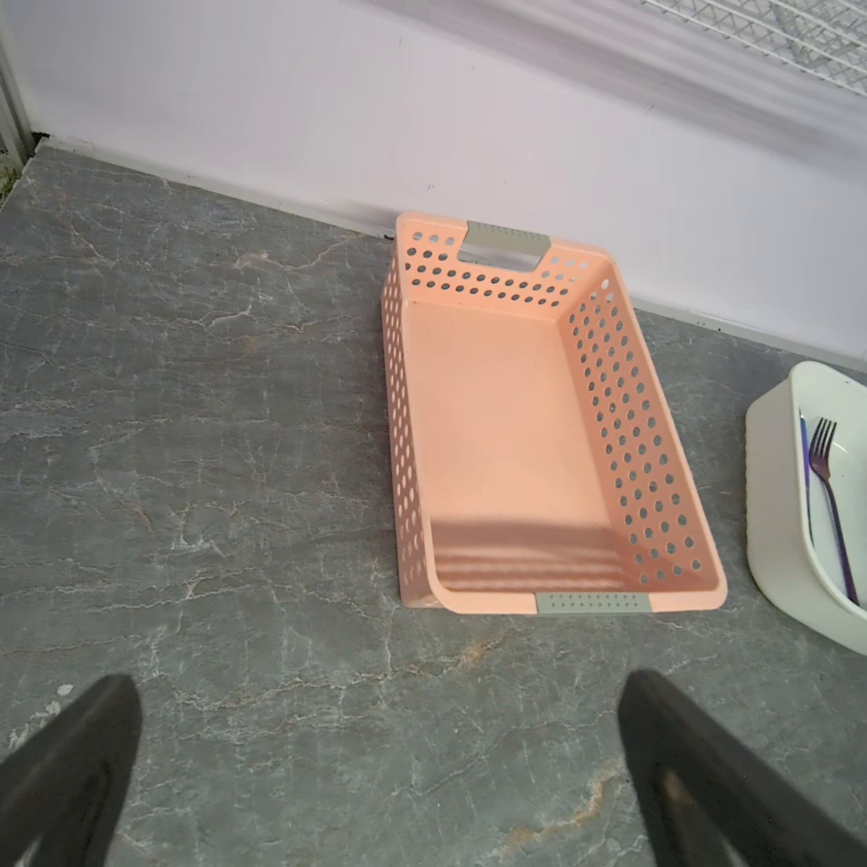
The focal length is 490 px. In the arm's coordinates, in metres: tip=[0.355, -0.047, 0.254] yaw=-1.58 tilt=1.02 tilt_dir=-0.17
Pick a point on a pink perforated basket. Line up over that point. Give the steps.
Pink perforated basket: at (545, 495)
Spot straight below the gripper: (263, 725)
Error right in the picture ≈ 0.218 m
Error up in the picture ≈ 0.157 m
Picture right, in the arm's axes = (cos(yaw), sin(yaw)) = (cos(-1.58), sin(-1.58)) = (-0.009, -1.000)
Picture up, in the arm's axes = (-sin(yaw), cos(yaw)) = (1.000, -0.009)
Move = error right × picture right + error up × picture up = 0.218 × (-0.009, -1.000) + 0.157 × (1.000, -0.009) = (0.155, -0.219) m
Target = tip + move = (0.355, -0.047) + (0.155, -0.219) = (0.510, -0.266) m
Distance to move = √(0.155² + (-0.219)²) = 0.268 m
Lined up before the move (within 0.02 m)? 0.268 ≥ 0.02, so no
